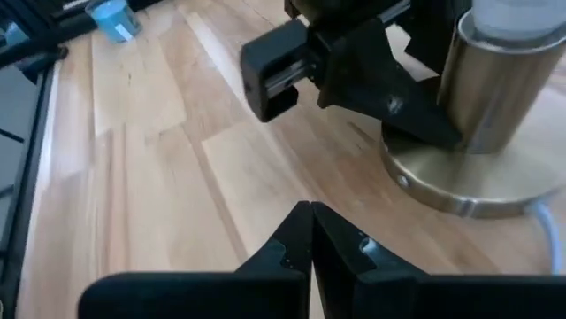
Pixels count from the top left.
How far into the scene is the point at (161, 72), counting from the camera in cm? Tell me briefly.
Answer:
I'd estimate 30.2 centimetres.
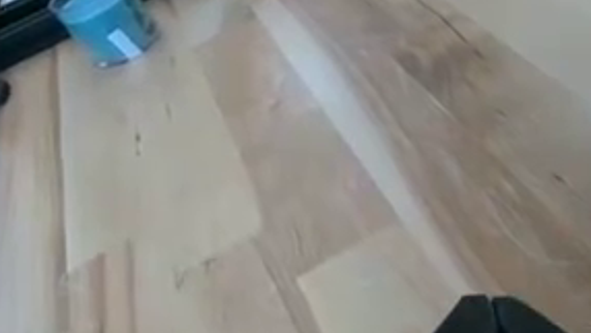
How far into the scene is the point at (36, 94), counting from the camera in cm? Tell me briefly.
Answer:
I'd estimate 46.1 centimetres.
